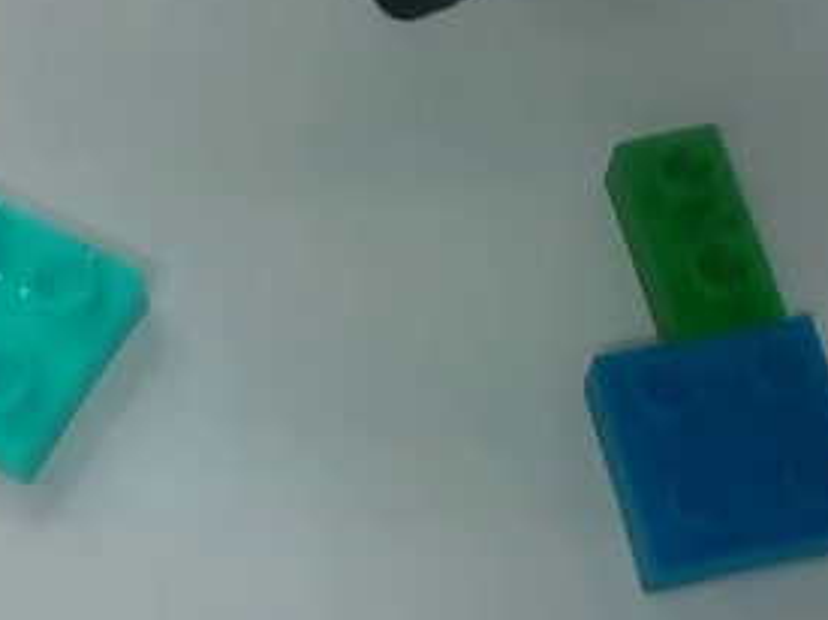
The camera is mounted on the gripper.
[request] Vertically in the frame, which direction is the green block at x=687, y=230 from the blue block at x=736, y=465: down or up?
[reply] up
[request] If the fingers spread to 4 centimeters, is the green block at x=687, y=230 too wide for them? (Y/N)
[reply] N
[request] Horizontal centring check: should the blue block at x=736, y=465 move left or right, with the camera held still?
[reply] left
